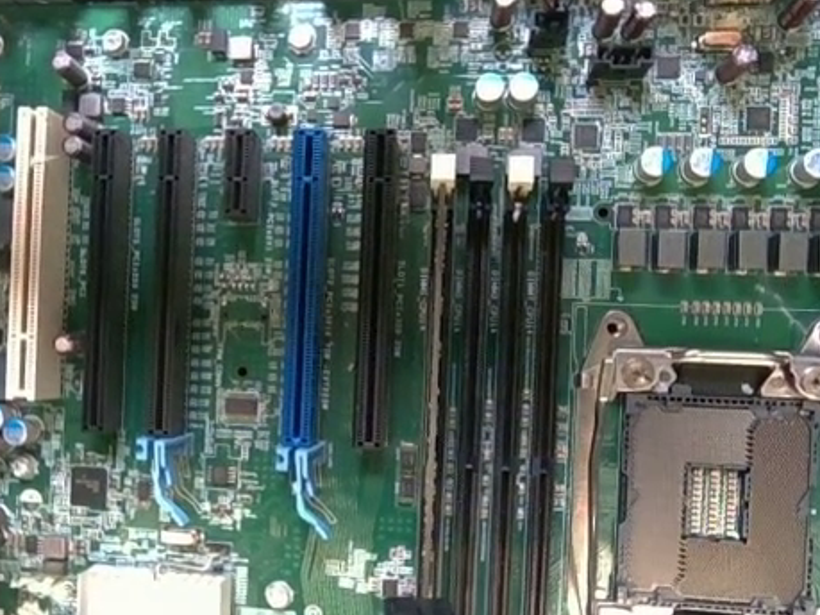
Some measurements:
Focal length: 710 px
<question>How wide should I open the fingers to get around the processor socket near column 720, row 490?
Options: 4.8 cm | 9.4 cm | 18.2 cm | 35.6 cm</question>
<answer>4.8 cm</answer>
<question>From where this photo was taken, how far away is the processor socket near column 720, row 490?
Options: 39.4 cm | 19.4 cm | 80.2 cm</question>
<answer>19.4 cm</answer>
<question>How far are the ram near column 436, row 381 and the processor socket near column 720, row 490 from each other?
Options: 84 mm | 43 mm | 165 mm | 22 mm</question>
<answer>84 mm</answer>
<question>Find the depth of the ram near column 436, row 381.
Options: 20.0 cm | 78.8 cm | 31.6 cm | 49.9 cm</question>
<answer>20.0 cm</answer>
